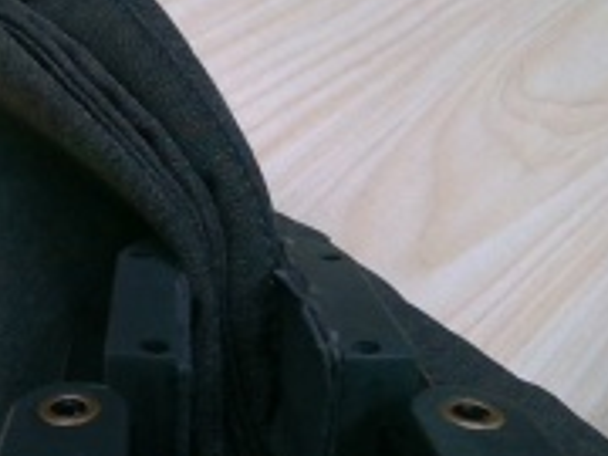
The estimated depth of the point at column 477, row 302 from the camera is 19.5 centimeters.
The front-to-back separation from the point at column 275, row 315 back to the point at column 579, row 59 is 17.7 centimeters.
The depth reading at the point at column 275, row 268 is 9.8 centimeters.
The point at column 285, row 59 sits 22.9 centimeters from the camera.
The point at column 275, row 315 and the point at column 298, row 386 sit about 1.2 centimeters from each other.
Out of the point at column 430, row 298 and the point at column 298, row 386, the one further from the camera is the point at column 430, row 298.
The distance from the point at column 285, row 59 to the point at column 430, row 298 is 8.7 centimeters.
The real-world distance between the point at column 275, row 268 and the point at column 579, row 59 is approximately 20.7 centimeters.
